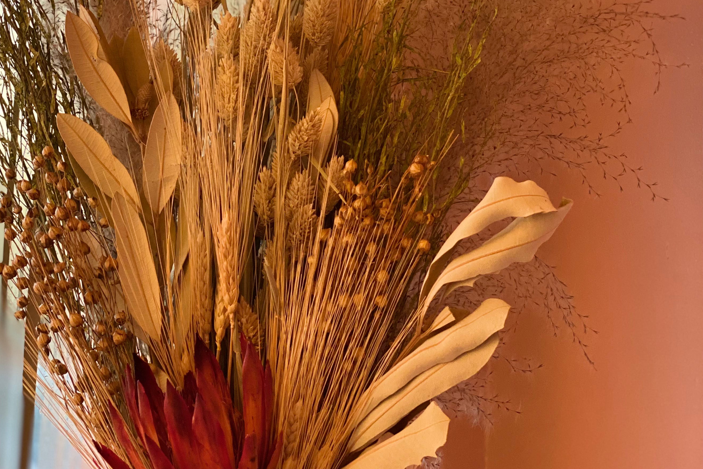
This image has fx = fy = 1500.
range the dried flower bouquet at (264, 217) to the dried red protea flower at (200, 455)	5 inches.
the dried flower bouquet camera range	30 inches.
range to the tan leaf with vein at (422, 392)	28 inches.
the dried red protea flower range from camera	28 inches.
